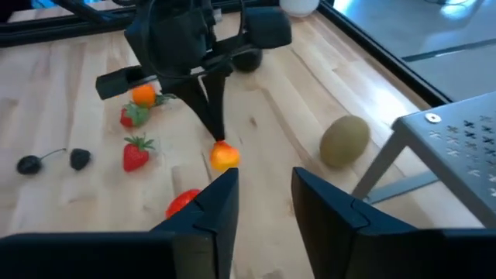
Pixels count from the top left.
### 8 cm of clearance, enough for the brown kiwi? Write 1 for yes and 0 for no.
1

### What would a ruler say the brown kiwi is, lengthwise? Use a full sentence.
The overall length of the brown kiwi works out to 7.0 cm.

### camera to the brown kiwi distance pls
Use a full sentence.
The distance from the camera to the brown kiwi comes out to 29.8 cm.

